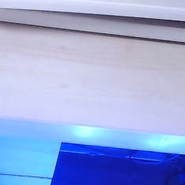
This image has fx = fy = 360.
### Does point column 147, row 64 or point column 31, row 129 sit farther from the camera?
a: point column 147, row 64
b: point column 31, row 129
a

### The counter near column 39, row 83 is how far from the camera?
a: 80.8 centimetres
b: 37.1 centimetres
b

### How far into the scene is point column 8, row 127, counting from the camera?
a: 32.8 centimetres
b: 16.6 centimetres
a

### Let me know whether point column 155, row 23 is farther from the camera than 120 centimetres.
a: Yes
b: No
b

